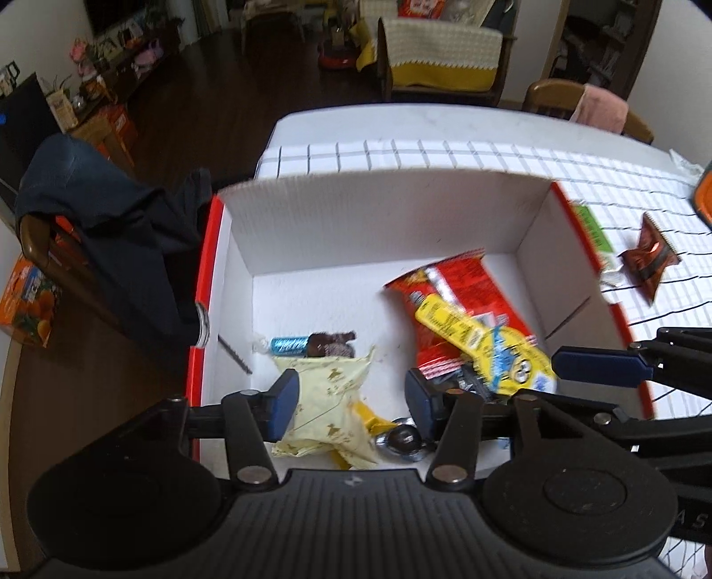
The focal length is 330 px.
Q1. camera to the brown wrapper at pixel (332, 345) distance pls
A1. It's roughly 0.238m from the lens.

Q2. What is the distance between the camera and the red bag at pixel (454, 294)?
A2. I'd say 0.257m.

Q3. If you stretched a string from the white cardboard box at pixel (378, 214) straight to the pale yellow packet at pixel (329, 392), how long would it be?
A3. ~0.151m

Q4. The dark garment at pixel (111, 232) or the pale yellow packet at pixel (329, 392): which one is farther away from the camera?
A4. Looks like the dark garment.

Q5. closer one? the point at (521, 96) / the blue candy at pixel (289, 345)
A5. Looks like the blue candy at pixel (289, 345).

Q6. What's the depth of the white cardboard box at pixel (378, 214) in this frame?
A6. 0.267m or so.

